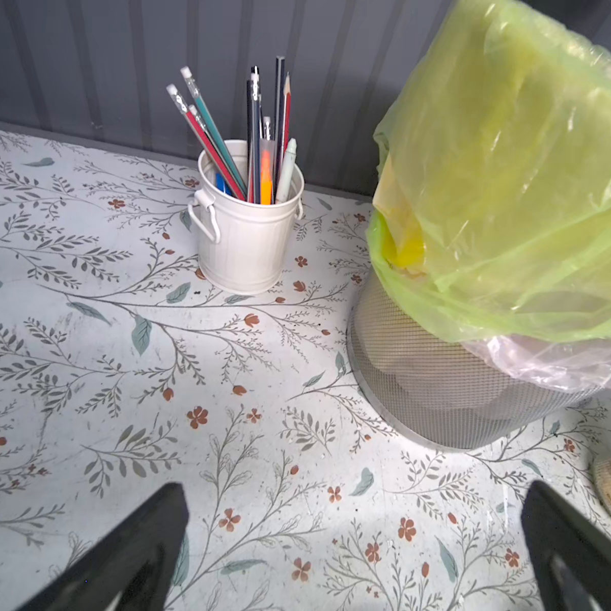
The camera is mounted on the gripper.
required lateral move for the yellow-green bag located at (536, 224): Right.
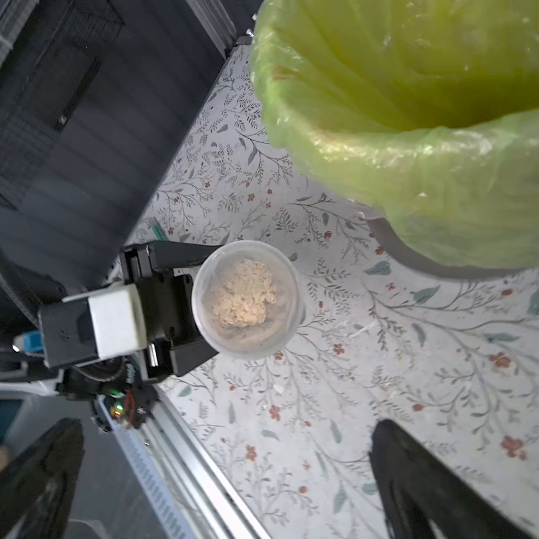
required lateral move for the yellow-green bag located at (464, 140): Right.
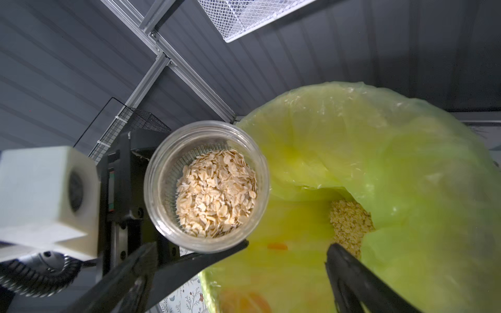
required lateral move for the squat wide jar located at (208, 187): Left.
